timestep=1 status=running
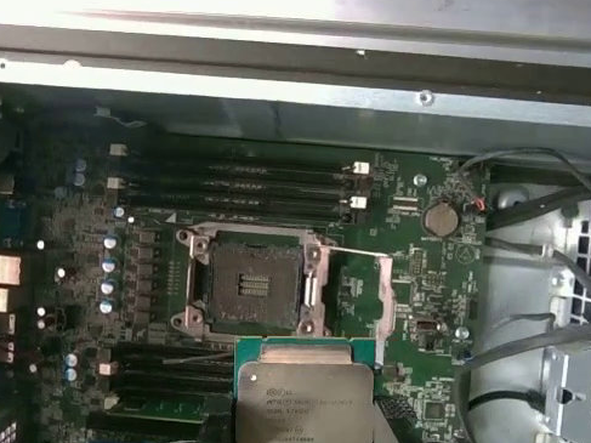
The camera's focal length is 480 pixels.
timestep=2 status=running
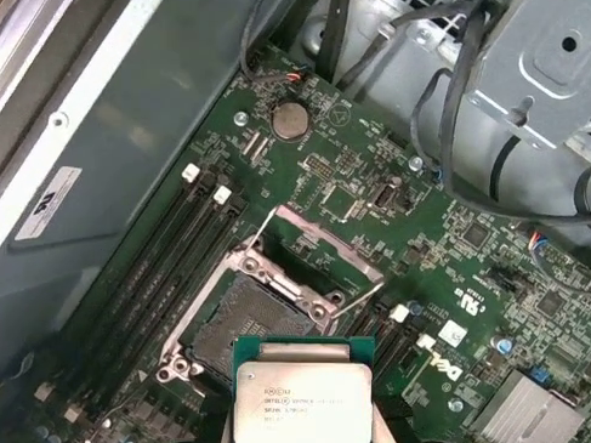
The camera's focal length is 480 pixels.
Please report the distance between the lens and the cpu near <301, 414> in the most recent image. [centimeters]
14.5 centimeters
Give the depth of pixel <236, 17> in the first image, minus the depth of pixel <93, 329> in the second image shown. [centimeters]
5.1 centimeters
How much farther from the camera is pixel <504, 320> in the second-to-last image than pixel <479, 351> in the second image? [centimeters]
4.5 centimeters
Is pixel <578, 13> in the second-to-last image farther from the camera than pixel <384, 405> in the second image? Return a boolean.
true
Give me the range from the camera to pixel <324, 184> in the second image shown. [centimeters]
27.6 centimeters
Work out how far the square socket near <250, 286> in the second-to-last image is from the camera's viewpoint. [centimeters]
30.7 centimeters
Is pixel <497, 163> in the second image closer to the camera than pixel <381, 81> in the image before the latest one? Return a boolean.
false
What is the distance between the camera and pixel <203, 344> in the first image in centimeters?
30.9 centimeters
